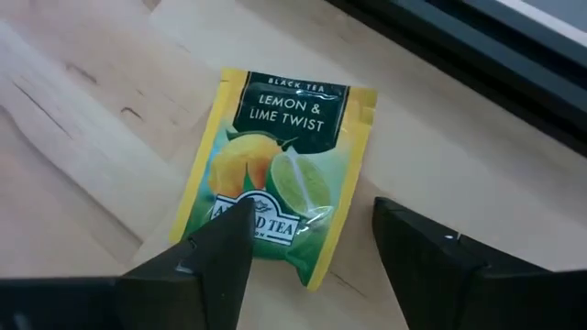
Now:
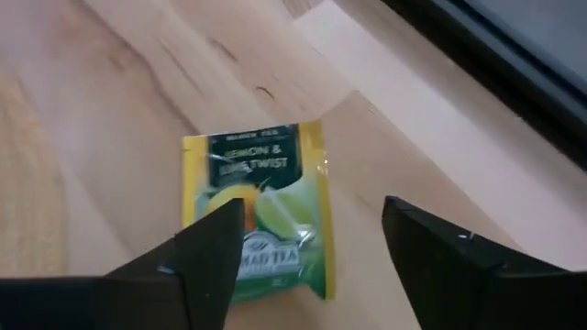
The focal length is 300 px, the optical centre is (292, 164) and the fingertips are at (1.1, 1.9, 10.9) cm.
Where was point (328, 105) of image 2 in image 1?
[200, 111]
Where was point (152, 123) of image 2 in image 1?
[22, 177]
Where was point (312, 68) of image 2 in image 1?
[177, 69]
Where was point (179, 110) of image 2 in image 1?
[45, 157]
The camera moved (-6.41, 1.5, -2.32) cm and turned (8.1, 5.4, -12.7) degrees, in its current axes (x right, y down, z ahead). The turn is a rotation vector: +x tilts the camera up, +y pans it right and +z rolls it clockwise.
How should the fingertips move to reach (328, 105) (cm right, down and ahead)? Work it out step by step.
In image 1: (200, 111)
Lens distortion: small
Without the rotation = (200, 111) rotated by (-8.1, -5.4, 12.7) degrees = (180, 130)
Disparity in x = 180 - 328 = -148 px
Pixels from centre = 180 - 292 = -112 px
Depth = (focal length · move right - pixels from centre · move ahead) / disparity = (300 · (-6.41) - (-112) · (-2.32)) / (-148) = (-1923 - 259.84) / (-148) = -2182.84 / (-148) = 14.7 cm
Right of the camera = (x - centre x) · depth / focal length = (328 - 292) · 14.7 / 300 = 1.8 cm
Down from the camera = (y - centre y) · depth / focal length = (105 - 164) · 14.7 / 300 = -2.9 cm
Offset = (right, down, depth) - fingertips = (1.8, -2.9, 14.7) - (1.1, 1.9, 10.9) = (0.7, -4.8, 3.8) cm
Is that point where the fingertips would close? no
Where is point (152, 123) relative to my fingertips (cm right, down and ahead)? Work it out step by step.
In image 1: (22, 177)
Lens distortion: small
Without the rotation = (22, 177) rotated by (-8.1, -5.4, 12.7) degrees = (-35, 153)
Disparity in x = -35 - 152 = -187 px
Pixels from centre = -35 - 292 = -327 px
Depth = (focal length · move right - pixels from centre · move ahead) / disparity = (300 · (-6.41) - (-327) · (-2.32)) / (-187) = (-1923 - 758.64) / (-187) = -2681.64 / (-187) = 14.3 cm
Right of the camera = (x - centre x) · depth / focal length = (152 - 292) · 14.3 / 300 = -6.7 cm
Down from the camera = (y - centre y) · depth / focal length = (123 - 164) · 14.3 / 300 = -2.0 cm
Offset = (right, down, depth) - fingertips = (-6.7, -2.0, 14.3) - (1.1, 1.9, 10.9) = (-7.8, -3.9, 3.4) cm
Is that point where the fingertips would close? no
